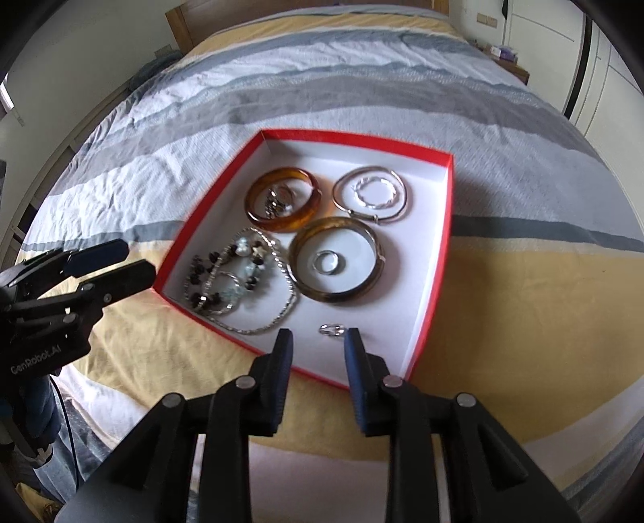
Question: For this image, determine the depth of the surface at (396, 368). I need it in millimetres. Number only.
Answer: 152

Question: What's the z-distance of the surface at (155, 350) from the camera (millimetres)? Number only.
Answer: 170

Question: Which has the larger distance to the camera, the surface at (415, 270) or the surface at (203, 145)?
Answer: surface at (203, 145)

Question: Find the depth of the surface at (351, 367). I need it in millimetres. Number only.
Answer: 93

Question: Guess how far the surface at (233, 123) is from the lens. I need it in millimetres. Number only.
Answer: 311

Question: The surface at (450, 99) is how far from the camera (millimetres)? Number only.
Answer: 283

